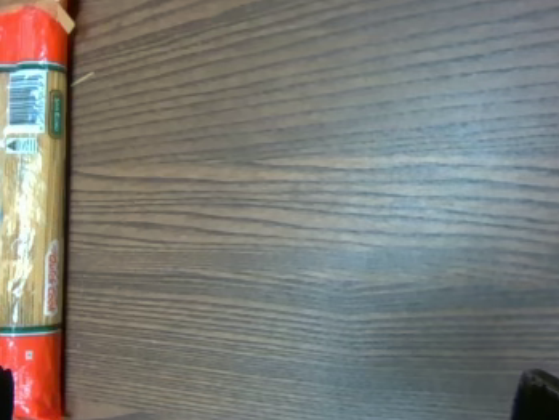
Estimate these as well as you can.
Which of pixel (125, 366) and pixel (393, 298) is at the front, depth-wise?
=> pixel (393, 298)
Please estimate how far pixel (393, 298) lies from pixel (26, 82).
=> ~27.9 cm
Which is closer: pixel (474, 4), pixel (159, 258)?
=> pixel (474, 4)
